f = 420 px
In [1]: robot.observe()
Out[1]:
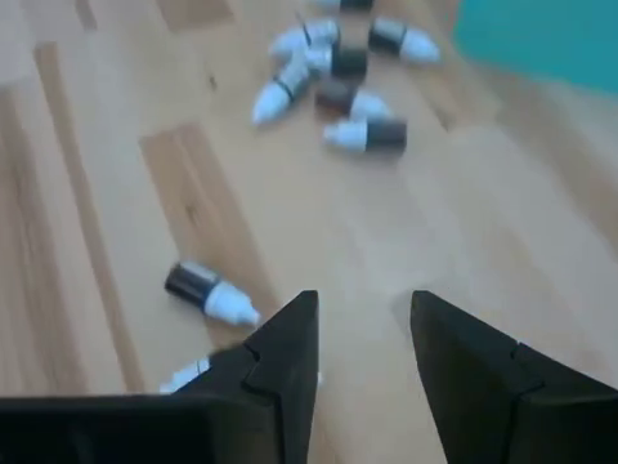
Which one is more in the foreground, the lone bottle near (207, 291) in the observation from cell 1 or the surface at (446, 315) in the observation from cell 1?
surface at (446, 315) in the observation from cell 1
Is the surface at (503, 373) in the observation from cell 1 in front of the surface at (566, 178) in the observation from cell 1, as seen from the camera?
yes
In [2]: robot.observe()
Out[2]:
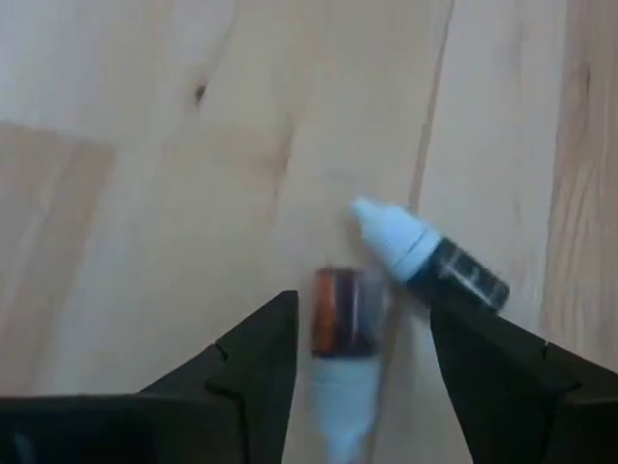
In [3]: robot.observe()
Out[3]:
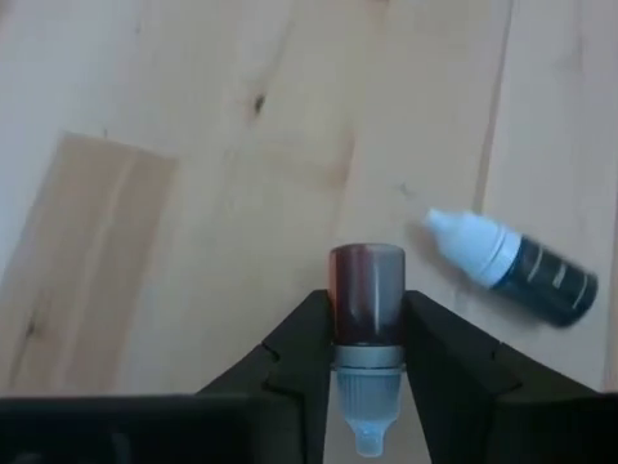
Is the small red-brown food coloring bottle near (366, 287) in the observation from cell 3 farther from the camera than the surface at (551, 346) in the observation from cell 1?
no
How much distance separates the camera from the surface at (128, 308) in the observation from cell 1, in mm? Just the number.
215
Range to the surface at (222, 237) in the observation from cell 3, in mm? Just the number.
127
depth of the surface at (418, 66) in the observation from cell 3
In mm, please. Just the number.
143
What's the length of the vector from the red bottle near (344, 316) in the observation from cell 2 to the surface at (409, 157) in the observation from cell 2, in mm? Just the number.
57
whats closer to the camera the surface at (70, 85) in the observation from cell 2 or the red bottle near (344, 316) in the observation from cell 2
red bottle near (344, 316) in the observation from cell 2
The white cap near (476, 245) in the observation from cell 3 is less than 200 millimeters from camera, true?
yes
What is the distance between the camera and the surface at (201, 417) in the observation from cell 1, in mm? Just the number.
36
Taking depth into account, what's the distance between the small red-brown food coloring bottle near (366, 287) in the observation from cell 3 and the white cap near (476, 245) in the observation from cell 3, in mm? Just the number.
36
